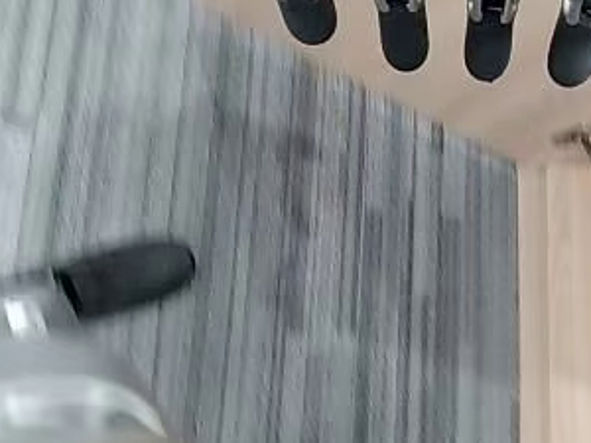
[request] Where along the depth axis is the surface at x=377, y=339, counting from the camera? Measure in cm. Reply in plain English.
[reply] 67.1 cm or so.
[request] From the camera's point of view, is the surface at x=481, y=20 or the surface at x=18, y=398 farther away? Reply in plain English.
[reply] The surface at x=18, y=398, it's more distant.
[request] How far is the surface at x=211, y=254 from where the picture was taken? Measure in cm. Reply in plain English.
[reply] Somewhere near 64.7 cm.
[request] What's the range from the camera to the surface at x=542, y=160? Measure in cm. Reply in plain English.
[reply] 66.8 cm, roughly.
[request] Please tell me the depth of the surface at x=284, y=77 as seen from the camera. Measure in cm. Reply in plain English.
[reply] Around 69.1 cm.
[request] Tell me the distance from the viewpoint to the surface at x=46, y=227. Measure in cm. Reply in plain English.
[reply] The depth is 62.2 cm.
[request] For the log: distance between the surface at x=284, y=77 and the surface at x=211, y=254? Measure in cm. Reply in plain English.
[reply] Around 20.6 cm.
[request] Estimate the distance that separates the surface at x=18, y=398 and the surface at x=542, y=160. Measure in cm. Reply in plain English.
[reply] I get 59.2 cm.
